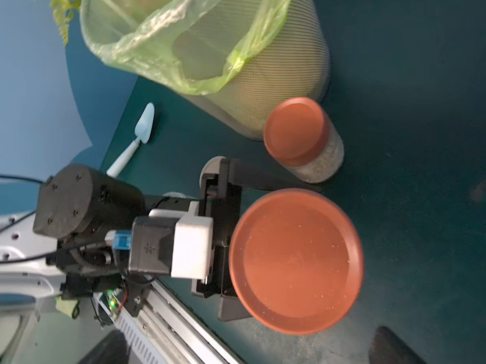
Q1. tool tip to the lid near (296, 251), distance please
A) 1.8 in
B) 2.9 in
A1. B)

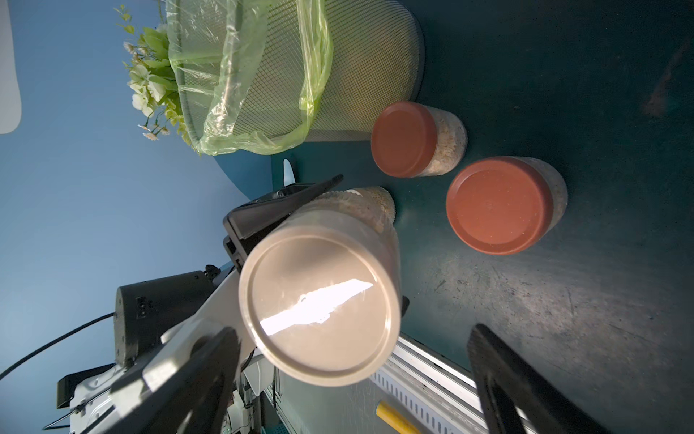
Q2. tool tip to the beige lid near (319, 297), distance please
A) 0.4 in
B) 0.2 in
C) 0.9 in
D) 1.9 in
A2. C)

